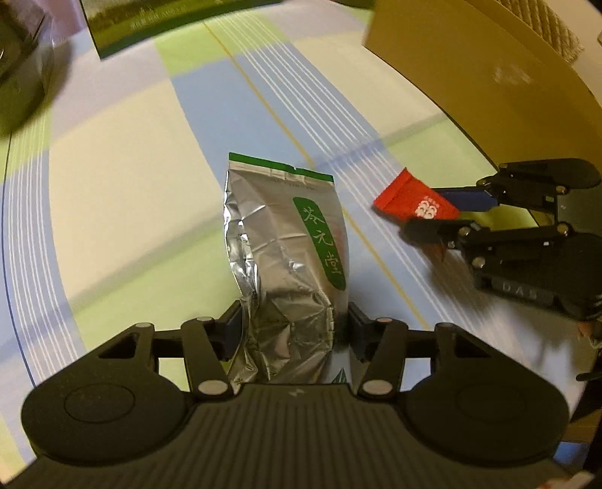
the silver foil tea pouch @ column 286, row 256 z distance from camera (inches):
5.1
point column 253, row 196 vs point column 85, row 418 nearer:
point column 85, row 418
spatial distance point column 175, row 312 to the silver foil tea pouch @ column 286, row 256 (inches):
3.5
